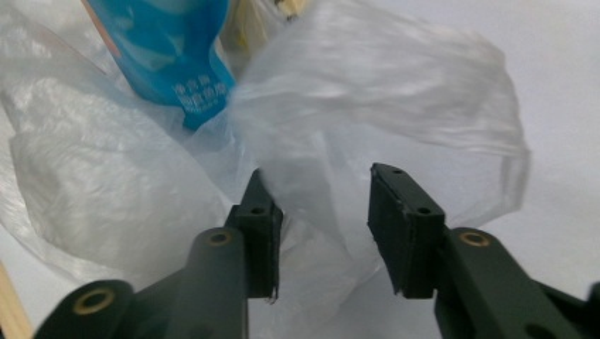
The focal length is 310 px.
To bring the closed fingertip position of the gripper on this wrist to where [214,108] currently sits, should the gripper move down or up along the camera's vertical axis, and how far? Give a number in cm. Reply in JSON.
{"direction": "up", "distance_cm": 3.6}

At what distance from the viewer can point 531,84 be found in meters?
0.170

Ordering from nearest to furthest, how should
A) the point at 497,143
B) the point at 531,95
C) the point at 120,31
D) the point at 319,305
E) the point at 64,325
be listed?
the point at 64,325, the point at 319,305, the point at 120,31, the point at 497,143, the point at 531,95

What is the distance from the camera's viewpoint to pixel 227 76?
12.6 cm

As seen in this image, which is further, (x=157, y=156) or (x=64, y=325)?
(x=157, y=156)

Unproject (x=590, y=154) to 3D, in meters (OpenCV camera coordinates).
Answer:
(0.138, -0.007, 0.145)

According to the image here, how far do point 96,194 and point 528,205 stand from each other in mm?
179

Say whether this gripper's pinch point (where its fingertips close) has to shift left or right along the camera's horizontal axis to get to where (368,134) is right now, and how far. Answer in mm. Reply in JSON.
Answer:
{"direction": "right", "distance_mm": 23}

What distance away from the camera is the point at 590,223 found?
0.127 meters

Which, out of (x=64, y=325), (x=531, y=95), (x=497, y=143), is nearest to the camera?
(x=64, y=325)

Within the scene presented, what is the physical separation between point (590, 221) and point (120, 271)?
184 mm

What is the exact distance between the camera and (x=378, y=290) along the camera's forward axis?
0.378 feet

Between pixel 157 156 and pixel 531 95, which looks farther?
pixel 531 95

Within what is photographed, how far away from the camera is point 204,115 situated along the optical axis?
0.490 ft

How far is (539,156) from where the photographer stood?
146 millimetres

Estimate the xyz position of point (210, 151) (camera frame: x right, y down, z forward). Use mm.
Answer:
(-41, -8, 142)

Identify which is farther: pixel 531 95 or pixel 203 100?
pixel 531 95

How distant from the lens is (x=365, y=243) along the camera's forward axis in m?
0.109

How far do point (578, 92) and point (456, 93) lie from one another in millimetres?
74

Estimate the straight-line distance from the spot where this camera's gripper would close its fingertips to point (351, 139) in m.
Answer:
0.035

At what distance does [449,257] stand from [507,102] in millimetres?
128

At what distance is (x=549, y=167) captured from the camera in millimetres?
143

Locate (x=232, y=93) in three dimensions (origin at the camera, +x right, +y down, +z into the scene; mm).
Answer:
(-30, -34, 138)

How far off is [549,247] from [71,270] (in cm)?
18.3

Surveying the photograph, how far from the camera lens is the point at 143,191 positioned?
11.9 cm

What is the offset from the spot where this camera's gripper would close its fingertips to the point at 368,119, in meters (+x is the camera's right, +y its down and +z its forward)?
(0.024, -0.030, 0.032)

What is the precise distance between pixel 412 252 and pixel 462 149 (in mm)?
86
